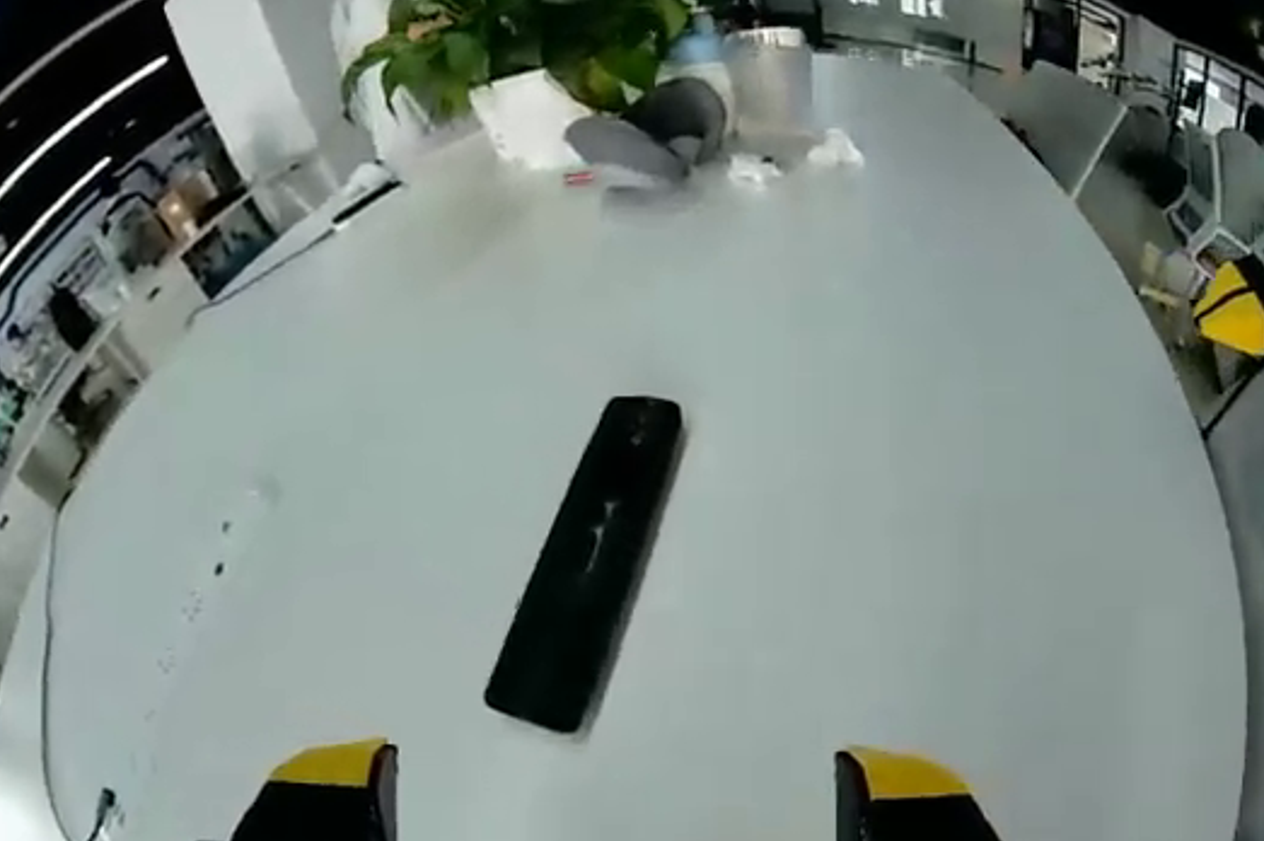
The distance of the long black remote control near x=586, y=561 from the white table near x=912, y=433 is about 16 cm.
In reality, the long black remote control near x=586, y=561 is 4 cm wide.
